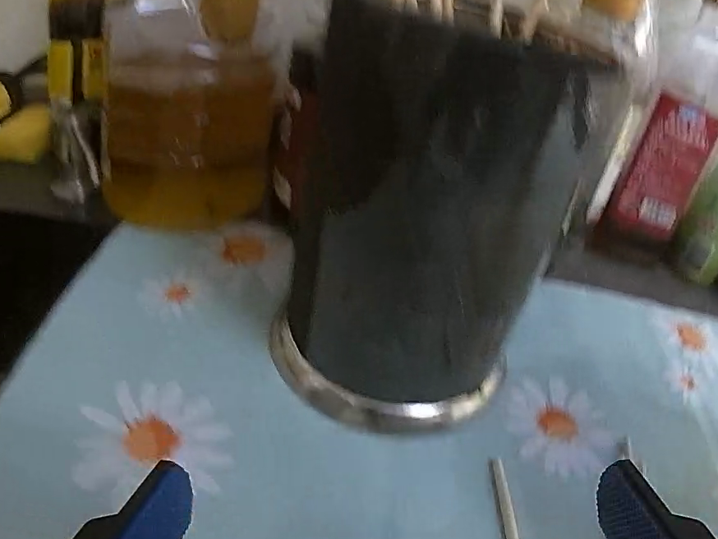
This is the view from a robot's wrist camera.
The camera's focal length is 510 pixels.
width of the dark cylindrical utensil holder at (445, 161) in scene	0.088 metres.
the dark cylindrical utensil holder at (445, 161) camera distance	0.140 metres.
